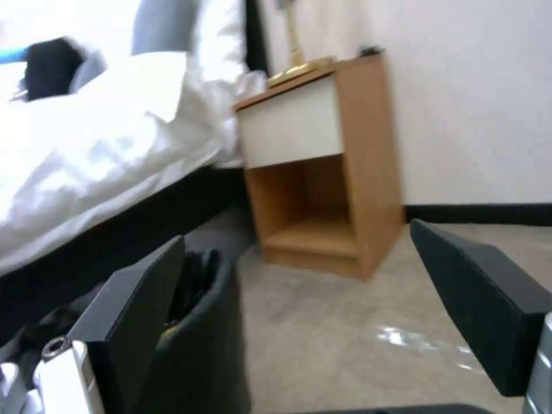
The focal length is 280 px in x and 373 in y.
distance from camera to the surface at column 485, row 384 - 45.1 centimeters
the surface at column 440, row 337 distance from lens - 54.9 centimeters
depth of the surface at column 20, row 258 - 57.5 centimeters
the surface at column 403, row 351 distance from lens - 55.1 centimeters
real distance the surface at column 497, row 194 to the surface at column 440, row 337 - 44.6 centimeters
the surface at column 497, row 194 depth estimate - 79.3 centimeters
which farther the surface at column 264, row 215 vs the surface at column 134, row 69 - The surface at column 264, row 215
